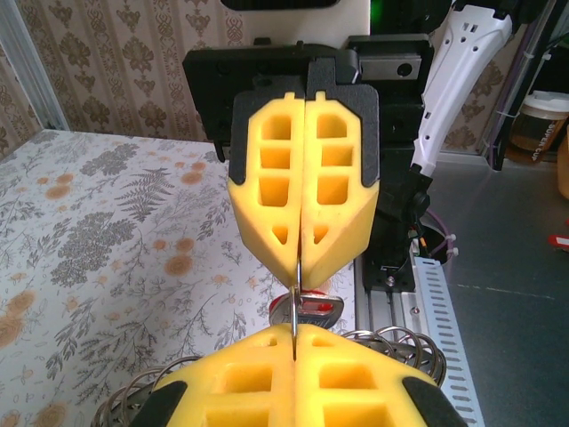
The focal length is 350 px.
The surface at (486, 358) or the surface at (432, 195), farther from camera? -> surface at (432, 195)
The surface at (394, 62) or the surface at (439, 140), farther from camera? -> surface at (439, 140)
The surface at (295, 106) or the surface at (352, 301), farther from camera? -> surface at (352, 301)
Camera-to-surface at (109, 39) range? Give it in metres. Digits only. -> 0.711
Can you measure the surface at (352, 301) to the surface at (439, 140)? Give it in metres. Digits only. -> 0.236
